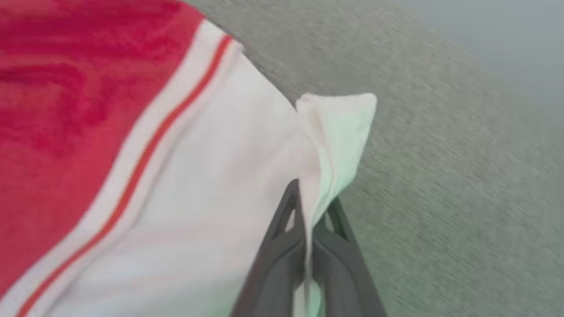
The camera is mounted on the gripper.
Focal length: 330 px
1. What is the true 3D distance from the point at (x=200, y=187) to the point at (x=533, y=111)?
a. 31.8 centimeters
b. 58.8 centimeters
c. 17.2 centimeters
c. 17.2 centimeters
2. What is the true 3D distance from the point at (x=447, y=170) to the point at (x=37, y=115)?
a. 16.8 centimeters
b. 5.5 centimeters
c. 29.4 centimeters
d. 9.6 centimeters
a. 16.8 centimeters
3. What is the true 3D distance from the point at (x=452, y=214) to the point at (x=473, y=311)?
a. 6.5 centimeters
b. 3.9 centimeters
b. 3.9 centimeters
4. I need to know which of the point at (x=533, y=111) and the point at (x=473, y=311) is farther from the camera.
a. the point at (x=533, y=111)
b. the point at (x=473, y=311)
a. the point at (x=533, y=111)
